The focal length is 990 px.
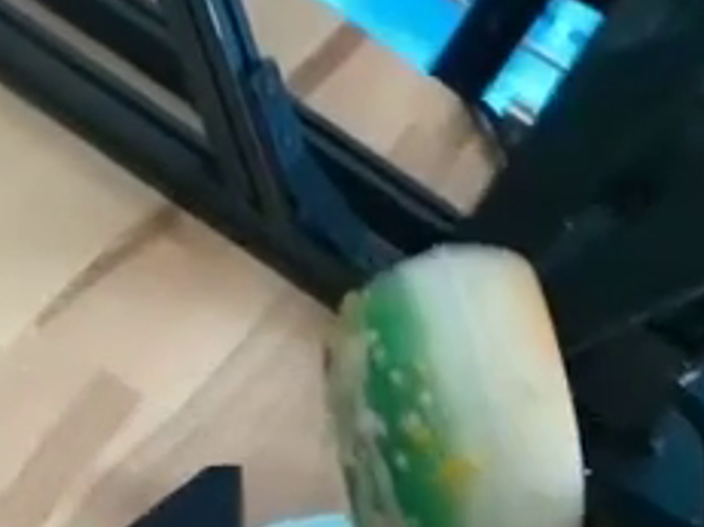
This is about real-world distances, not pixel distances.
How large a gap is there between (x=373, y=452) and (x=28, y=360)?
0.23 meters

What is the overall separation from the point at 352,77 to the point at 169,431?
0.24 meters

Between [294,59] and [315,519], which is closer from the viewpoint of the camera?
[315,519]

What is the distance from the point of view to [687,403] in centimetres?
35.8

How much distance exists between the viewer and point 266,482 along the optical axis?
312 mm

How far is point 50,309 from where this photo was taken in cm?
31.9

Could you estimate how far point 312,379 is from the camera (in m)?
0.35

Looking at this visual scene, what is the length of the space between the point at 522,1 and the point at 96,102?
1.076 ft

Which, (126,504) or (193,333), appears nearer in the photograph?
(126,504)

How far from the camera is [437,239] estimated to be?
0.41m

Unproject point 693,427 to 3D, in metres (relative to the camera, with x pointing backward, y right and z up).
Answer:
(-0.363, 0.125, -0.061)

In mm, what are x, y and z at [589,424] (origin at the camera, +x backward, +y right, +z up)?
(-366, 88, -60)

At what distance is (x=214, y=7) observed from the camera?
1.089 ft

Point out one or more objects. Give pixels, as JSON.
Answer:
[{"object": "mint-green iced toy ring donut", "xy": [458, 501]}]

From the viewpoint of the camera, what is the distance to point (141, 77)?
1.285ft

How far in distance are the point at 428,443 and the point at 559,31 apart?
55.4 centimetres

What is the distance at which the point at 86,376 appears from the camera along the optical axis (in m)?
0.31

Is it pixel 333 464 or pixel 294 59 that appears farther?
pixel 294 59
